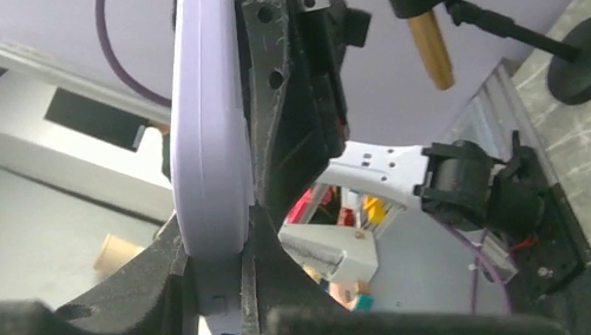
- Which object, point 467,18 or point 135,12, has more distance to the camera?
- point 135,12
- Estimate depth: point 328,122. Round it.
- 29 centimetres
- Where along the depth axis is point 132,170, counting from the camera? Round it.
- 336 centimetres
- please estimate depth for point 67,179
Round it.
- 341 centimetres
- Are the camera and point 552,196 separated by more than 30 centimetres? Return a boolean.
- true
- 170 centimetres — is point 53,235 closer than that to the camera? Return a boolean.
- false
